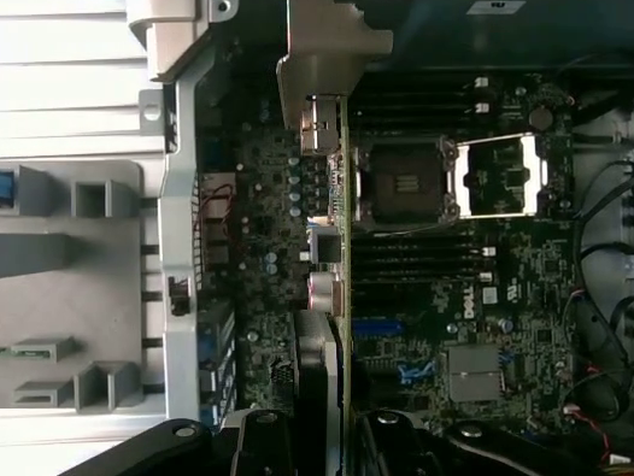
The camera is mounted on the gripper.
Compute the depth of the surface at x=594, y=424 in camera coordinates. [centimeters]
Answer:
39.6 cm or so.
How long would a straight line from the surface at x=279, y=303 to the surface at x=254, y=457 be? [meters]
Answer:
The distance is about 0.298 m.
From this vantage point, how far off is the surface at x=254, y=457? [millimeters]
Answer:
Looks like 88 mm.
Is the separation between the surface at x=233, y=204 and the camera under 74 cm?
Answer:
Yes
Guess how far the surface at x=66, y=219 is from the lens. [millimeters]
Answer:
388 mm or so.
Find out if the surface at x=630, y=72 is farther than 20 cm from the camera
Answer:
Yes
